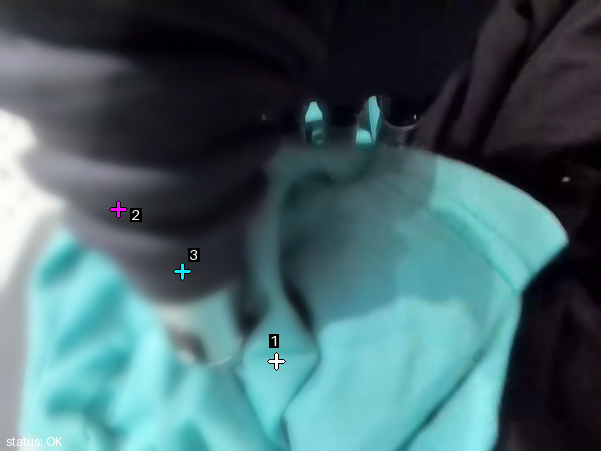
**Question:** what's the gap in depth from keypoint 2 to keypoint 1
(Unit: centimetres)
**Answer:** 3.2

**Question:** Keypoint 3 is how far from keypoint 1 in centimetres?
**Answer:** 4.0

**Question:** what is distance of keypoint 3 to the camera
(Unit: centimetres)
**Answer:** 7.3

